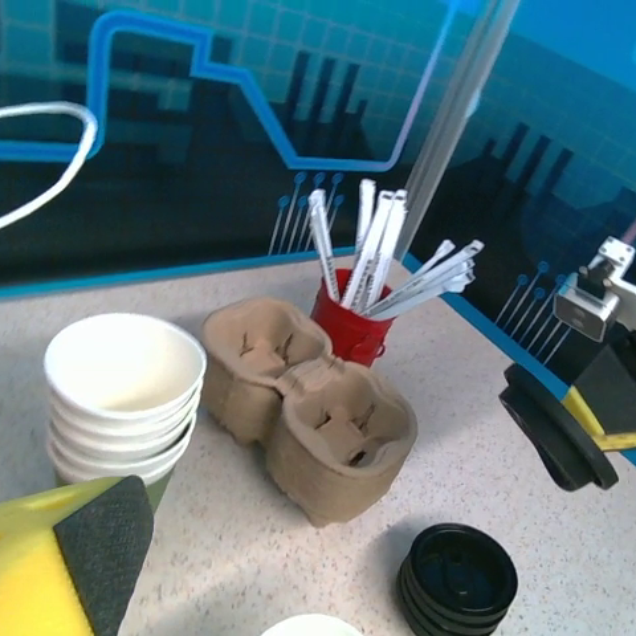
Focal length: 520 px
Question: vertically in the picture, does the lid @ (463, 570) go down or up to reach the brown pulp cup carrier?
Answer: up

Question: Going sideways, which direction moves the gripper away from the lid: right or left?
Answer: left

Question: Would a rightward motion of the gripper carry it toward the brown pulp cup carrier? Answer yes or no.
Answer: no

